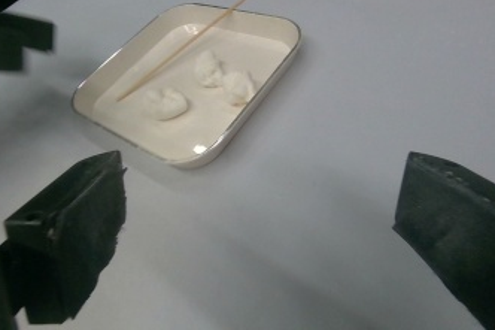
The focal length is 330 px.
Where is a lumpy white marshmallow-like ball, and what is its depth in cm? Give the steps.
Location: (166, 103)
Endpoints: (165, 88), (165, 120)
Span in pixels = 120 − 88 = 32 px
True span ≈ 2.5 cm
Depth = focal length × true span / span in pixels = 330 × 2.5 / 32 = 25.8 cm
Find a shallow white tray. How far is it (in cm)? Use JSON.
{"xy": [252, 41], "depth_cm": 27.6}
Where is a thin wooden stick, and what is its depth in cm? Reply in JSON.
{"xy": [169, 57], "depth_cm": 28.9}
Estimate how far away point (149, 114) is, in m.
0.25
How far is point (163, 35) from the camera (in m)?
0.31
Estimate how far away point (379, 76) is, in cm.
21.9
